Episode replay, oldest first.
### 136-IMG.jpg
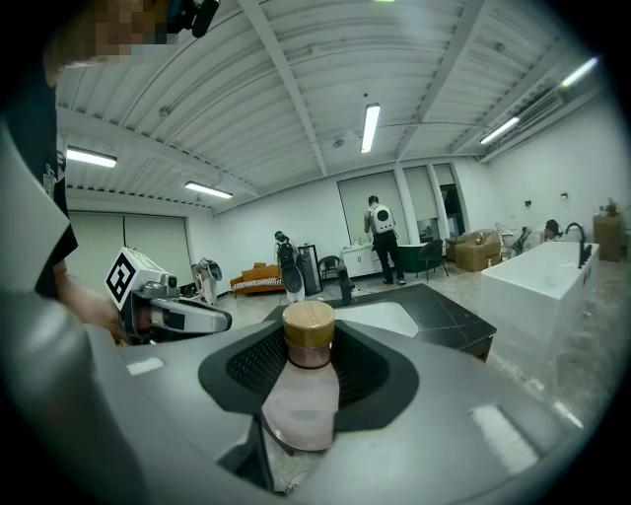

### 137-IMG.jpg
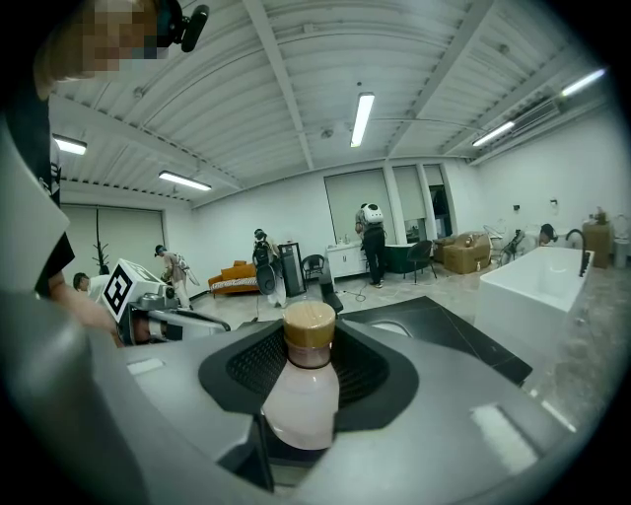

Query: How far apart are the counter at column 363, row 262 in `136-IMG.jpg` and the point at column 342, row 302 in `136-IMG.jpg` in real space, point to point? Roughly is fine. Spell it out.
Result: Two hundred sixty-three centimetres
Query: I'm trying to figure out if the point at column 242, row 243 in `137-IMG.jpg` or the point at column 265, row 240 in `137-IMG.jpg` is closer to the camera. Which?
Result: The point at column 265, row 240 in `137-IMG.jpg`
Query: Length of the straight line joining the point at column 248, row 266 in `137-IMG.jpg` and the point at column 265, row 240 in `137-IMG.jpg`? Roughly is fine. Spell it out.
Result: One hundred sixty-three centimetres
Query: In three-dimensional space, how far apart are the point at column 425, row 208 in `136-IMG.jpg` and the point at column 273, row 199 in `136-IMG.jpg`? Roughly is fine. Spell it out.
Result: Four hundred fourteen centimetres
